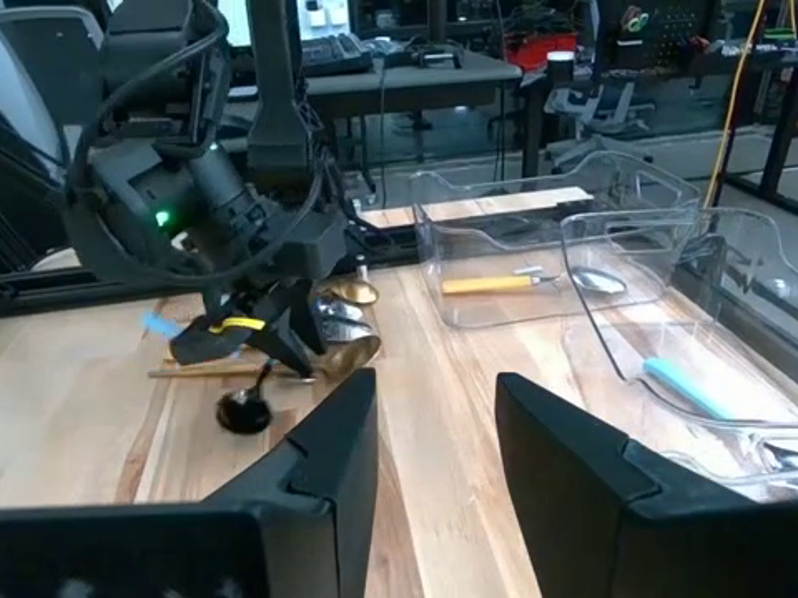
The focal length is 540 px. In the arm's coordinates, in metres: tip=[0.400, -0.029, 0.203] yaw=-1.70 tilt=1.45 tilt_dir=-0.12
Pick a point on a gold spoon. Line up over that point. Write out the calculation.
Gold spoon: at (349, 356)
Going straight down, the gripper lands: below the picture
Offset right in the picture ≈ -0.066 m
Offset up in the picture ≈ 0.310 m
Picture right, in the arm's axes = (cos(yaw), sin(yaw)) = (cos(-1.70), sin(-1.70)) = (-0.129, -0.992)
Picture up, in the arm's axes = (-sin(yaw), cos(yaw)) = (0.992, -0.129)
Move = offset right · picture right + offset up · picture up = -0.066 · (-0.129, -0.992) + 0.310 · (0.992, -0.129) = (0.316, 0.025) m
Target = tip + move = (0.400, -0.029) + (0.316, 0.025) = (0.716, -0.004) m
Distance to move = √(0.316² + 0.025²) = 0.317 m
Lined up already (within 0.02 m)? 0.317 ≥ 0.02, so no
